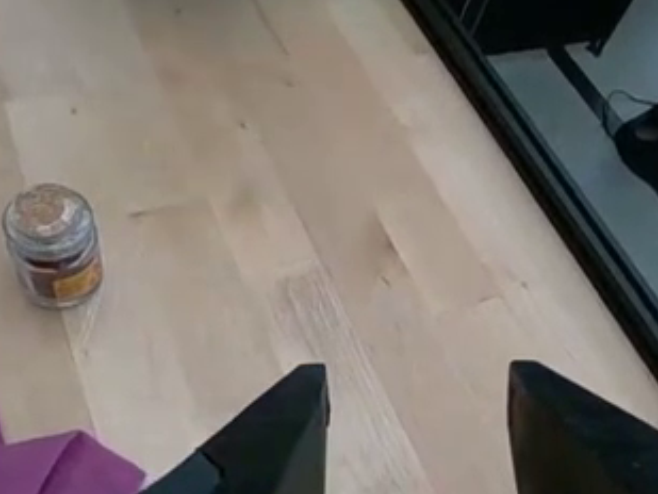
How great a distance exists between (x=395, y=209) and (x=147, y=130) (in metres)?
0.159

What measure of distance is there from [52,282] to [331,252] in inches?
6.00

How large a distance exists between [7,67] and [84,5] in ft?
0.249

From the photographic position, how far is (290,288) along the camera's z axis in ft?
1.261

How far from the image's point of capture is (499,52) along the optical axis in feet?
6.161

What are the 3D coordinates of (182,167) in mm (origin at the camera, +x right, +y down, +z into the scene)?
(-88, -47, 417)

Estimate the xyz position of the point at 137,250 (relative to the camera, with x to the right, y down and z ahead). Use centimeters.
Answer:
(-10.4, 0.2, 38.0)

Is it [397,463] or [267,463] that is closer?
[267,463]

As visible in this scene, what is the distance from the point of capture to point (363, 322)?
380mm

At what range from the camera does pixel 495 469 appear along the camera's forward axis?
1.136 feet

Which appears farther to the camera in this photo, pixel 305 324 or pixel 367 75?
pixel 367 75

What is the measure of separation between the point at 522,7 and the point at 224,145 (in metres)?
1.551

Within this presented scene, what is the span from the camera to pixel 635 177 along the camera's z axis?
1758 millimetres

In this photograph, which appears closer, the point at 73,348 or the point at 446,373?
the point at 73,348

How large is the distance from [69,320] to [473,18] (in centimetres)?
158.6

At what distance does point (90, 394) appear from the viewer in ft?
1.082

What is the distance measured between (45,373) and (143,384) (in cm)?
4.6

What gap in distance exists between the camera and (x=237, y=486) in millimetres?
65

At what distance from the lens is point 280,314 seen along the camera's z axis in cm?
37.4

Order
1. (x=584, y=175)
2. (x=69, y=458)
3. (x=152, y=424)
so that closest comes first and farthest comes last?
(x=69, y=458), (x=152, y=424), (x=584, y=175)

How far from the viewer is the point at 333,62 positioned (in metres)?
0.493

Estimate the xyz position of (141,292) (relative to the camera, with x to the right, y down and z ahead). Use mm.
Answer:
(-98, 25, 365)

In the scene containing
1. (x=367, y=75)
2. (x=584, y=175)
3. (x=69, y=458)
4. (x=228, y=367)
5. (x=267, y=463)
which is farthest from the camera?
(x=584, y=175)
